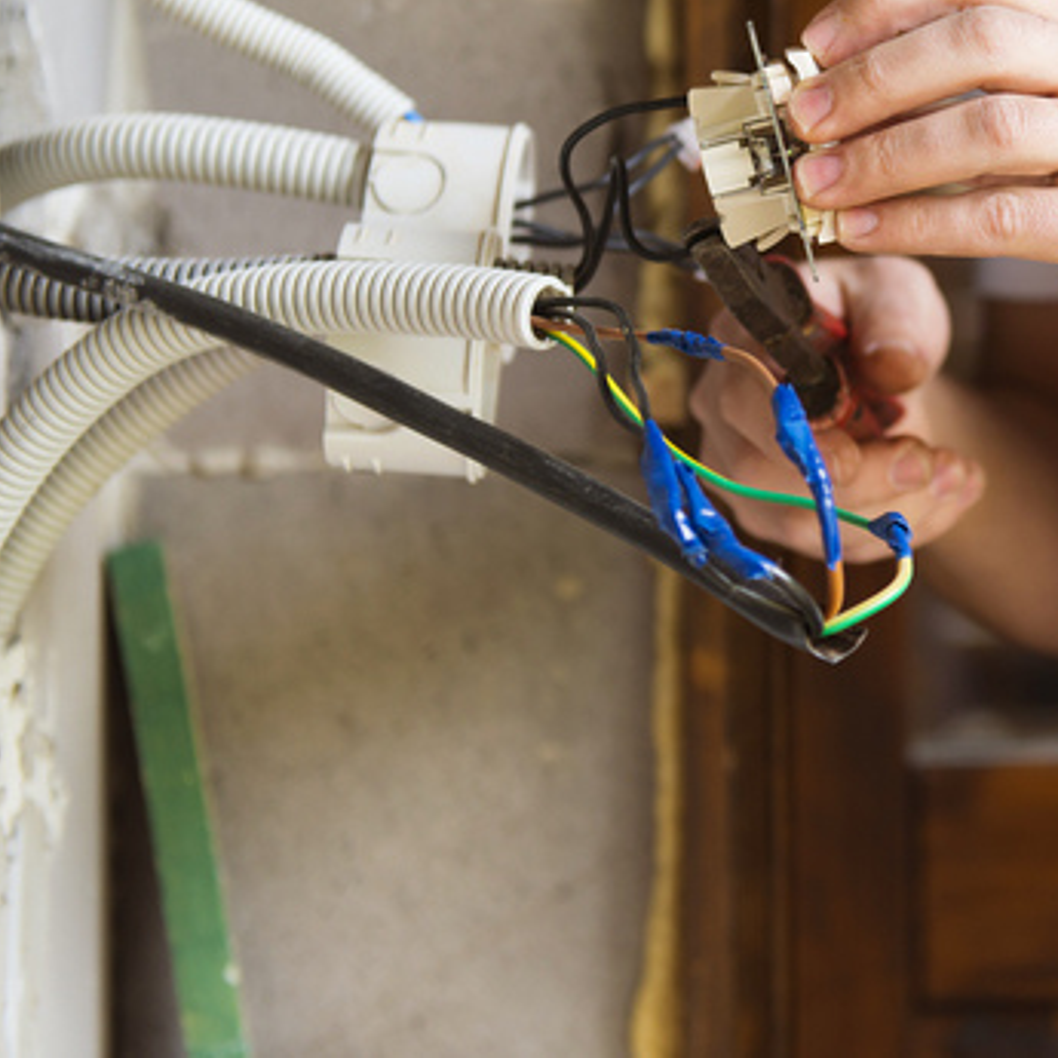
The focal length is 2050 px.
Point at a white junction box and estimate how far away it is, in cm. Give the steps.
Location: (430, 228)
Edges: (394, 470), (458, 124)
Size in the image = √((458 - 394)² + (470 - 124)²) = 352 px
Real size ≈ 10.9 cm
Depth = focal length · real size / size in the image = 2050 · 10.9 / 352 = 63.5 cm
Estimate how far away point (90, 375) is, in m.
0.619
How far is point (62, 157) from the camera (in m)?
0.677
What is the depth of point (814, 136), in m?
0.564
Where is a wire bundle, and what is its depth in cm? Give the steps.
Location: (694, 504)
Edges: (544, 308), (893, 602)
Size in the image = √((893 - 544)² + (602 - 308)²) = 456 px
Real size ≈ 11.8 cm
Depth = focal length · real size / size in the image = 2050 · 11.8 / 456 = 53.0 cm
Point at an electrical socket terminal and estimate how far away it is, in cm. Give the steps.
Location: (755, 151)
Edges: (752, 32), (771, 246)
Size in the image = √((771 - 752)² + (246 - 32)²) = 215 px
Real size ≈ 6.1 cm
Depth = focal length · real size / size in the image = 2050 · 6.1 / 215 = 58.2 cm
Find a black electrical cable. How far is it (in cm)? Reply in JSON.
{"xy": [424, 418], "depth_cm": 57.0}
